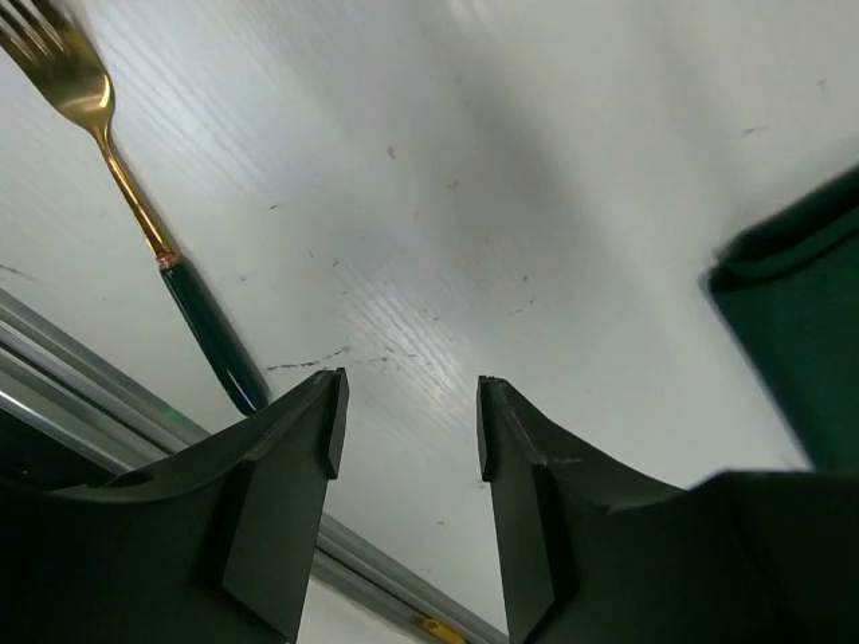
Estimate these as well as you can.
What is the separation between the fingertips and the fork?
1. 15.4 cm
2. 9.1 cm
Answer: 1
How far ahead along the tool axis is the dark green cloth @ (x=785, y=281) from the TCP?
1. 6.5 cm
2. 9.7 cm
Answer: 1
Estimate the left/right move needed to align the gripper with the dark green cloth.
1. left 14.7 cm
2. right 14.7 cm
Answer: 2
